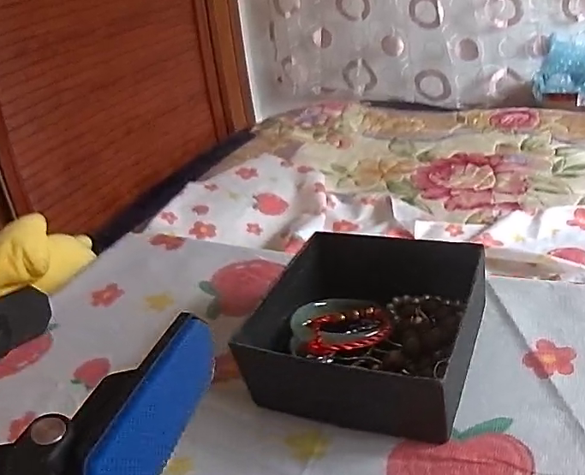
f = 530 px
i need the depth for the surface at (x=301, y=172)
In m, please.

Approx. 1.236 m.

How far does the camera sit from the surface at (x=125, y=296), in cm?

Approx. 47.5 cm.

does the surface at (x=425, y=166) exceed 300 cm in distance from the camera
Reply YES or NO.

NO.

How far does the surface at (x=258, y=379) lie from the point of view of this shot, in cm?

Approx. 31.3 cm.

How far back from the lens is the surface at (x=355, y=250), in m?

Approx. 0.383 m.

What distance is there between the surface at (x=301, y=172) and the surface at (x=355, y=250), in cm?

Approx. 86.8 cm.

